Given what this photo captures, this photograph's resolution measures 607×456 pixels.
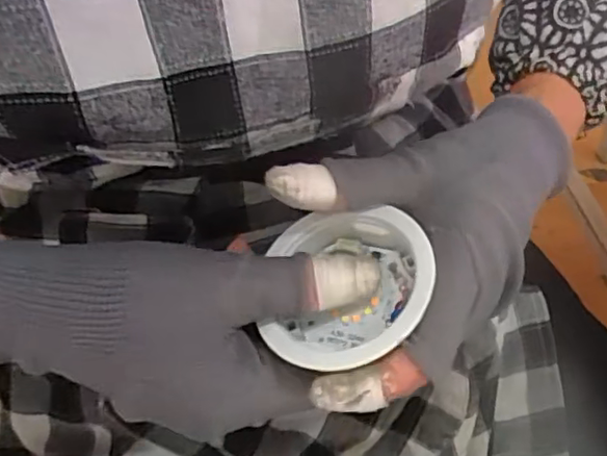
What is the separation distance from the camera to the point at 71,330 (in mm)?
229

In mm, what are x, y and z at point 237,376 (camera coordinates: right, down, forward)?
(-22, 53, 238)

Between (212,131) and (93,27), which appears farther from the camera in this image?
(212,131)

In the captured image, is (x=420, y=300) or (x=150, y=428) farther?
(x=150, y=428)

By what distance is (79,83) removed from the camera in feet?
0.72

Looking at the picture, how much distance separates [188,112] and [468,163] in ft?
0.37

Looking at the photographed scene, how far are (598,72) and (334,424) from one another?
24.4cm

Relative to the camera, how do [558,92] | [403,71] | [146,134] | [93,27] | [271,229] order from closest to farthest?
[93,27]
[146,134]
[403,71]
[558,92]
[271,229]

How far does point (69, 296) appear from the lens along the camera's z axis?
0.758ft

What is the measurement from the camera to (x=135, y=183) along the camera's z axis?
344mm

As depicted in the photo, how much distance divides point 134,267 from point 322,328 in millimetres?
76

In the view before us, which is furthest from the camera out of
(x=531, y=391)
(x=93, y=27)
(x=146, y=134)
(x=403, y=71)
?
(x=531, y=391)

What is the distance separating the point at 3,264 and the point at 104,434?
0.669ft

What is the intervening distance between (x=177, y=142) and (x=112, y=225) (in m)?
0.11

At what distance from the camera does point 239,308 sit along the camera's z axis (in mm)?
236

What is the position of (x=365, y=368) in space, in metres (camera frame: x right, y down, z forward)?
(0.023, 0.050, 0.232)

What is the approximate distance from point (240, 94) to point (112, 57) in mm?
46

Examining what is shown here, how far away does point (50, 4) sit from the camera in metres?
0.21

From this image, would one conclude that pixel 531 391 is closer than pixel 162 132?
No

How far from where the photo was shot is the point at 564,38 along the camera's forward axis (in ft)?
1.01

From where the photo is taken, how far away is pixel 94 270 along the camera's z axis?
234 millimetres

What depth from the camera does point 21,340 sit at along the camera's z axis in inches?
9.09

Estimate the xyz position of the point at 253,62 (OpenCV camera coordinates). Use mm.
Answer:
(-17, -60, 241)
